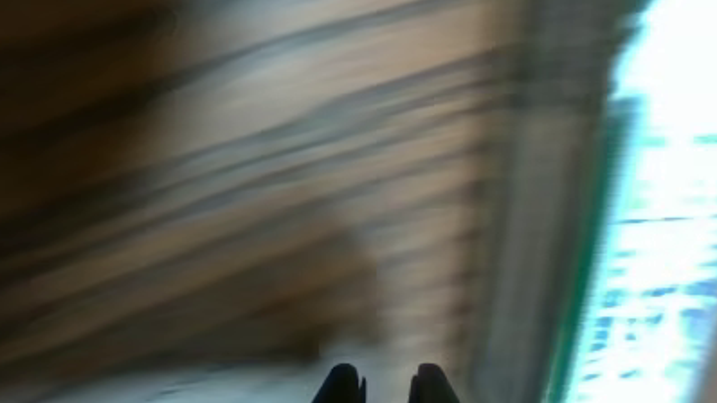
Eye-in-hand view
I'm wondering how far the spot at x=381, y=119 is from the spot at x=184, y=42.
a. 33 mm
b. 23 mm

a

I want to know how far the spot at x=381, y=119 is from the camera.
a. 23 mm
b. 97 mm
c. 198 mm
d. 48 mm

b

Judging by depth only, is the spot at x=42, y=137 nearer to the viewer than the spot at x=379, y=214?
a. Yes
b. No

a

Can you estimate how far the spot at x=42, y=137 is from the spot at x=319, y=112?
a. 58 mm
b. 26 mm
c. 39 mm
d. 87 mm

c

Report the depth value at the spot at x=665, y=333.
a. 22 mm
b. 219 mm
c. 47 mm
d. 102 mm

d

